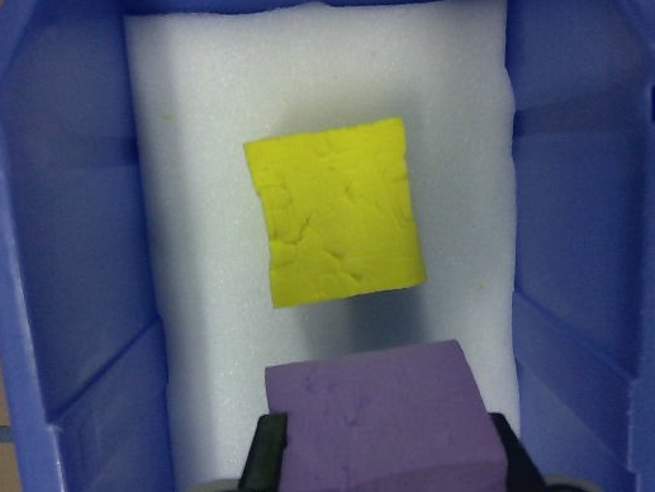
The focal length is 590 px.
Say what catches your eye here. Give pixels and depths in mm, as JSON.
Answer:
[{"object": "yellow block", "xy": [335, 211], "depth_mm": 211}, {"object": "purple block", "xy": [380, 438], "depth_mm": 141}]

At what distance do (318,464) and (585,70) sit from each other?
15.2 cm

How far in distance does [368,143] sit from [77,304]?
0.116m

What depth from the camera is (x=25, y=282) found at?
0.175 metres

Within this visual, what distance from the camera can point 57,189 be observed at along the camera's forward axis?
0.195 metres

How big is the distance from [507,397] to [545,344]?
5.4 cm

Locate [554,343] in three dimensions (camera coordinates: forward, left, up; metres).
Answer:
(0.235, -0.091, -0.039)

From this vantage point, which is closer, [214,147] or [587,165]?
[587,165]

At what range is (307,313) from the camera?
0.277 m

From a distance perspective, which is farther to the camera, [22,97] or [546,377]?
[546,377]

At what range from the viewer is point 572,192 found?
21.3 cm

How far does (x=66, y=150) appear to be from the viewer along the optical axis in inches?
7.93

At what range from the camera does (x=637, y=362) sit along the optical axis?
0.178 m

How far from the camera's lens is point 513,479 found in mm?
120

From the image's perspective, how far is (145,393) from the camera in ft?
0.846

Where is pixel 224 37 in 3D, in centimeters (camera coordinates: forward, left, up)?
(25.6, 4.5, 9.1)

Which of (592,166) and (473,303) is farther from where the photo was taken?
(473,303)

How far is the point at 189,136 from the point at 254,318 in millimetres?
89
